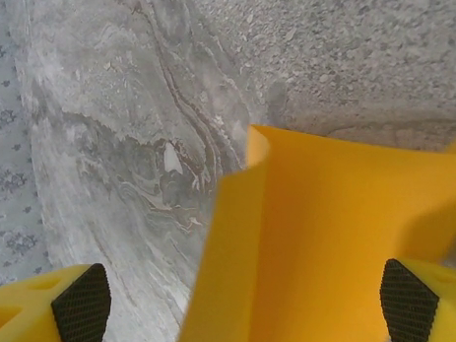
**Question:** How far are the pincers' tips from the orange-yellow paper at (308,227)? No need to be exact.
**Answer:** That's about 3 centimetres.

